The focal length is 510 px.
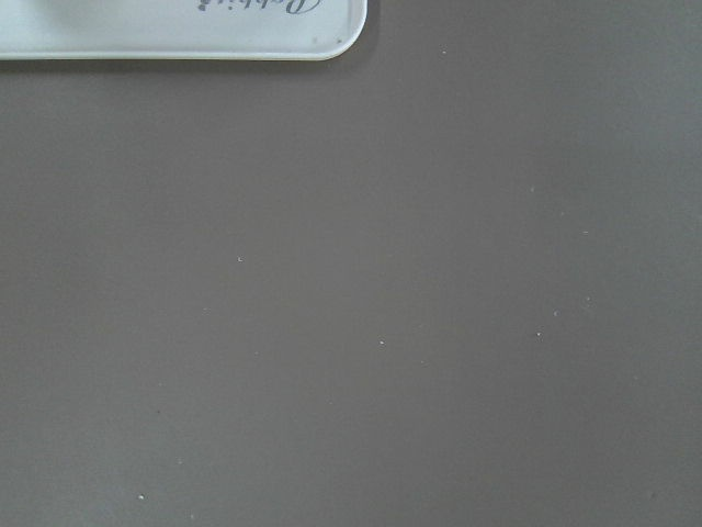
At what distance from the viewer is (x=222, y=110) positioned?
13.97 inches

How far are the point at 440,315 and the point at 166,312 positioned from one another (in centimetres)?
19.1

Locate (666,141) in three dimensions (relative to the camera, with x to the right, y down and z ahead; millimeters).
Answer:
(218, -87, 353)

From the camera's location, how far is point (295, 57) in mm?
348

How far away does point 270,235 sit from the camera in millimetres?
356

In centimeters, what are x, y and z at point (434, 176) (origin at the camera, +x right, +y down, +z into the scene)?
(5.8, -6.3, 35.4)

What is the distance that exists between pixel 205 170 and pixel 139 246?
0.070 m

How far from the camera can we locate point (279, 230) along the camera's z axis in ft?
1.167

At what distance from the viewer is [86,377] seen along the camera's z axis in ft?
1.174

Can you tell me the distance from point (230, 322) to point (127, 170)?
128 mm

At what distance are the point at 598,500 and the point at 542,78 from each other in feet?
0.972

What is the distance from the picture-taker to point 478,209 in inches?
13.95

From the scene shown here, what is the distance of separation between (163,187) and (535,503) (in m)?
0.341

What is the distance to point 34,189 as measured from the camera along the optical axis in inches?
14.04

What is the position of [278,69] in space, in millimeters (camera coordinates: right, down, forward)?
(-51, -137, 354)

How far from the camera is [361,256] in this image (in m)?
0.355

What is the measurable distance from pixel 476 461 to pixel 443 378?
63 millimetres

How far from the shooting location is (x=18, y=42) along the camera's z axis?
1.146ft
